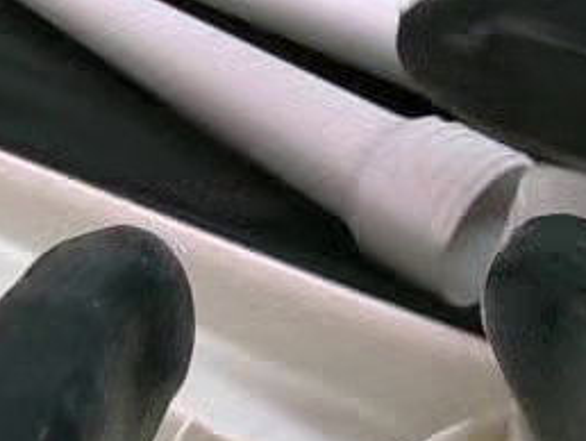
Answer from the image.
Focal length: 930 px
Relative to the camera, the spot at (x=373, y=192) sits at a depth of 28.5 cm.
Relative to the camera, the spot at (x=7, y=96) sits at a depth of 39.2 cm.
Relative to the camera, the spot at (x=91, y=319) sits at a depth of 7.6 cm.
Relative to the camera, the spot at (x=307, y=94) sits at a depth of 33.0 cm.
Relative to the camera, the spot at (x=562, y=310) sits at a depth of 8.3 cm.
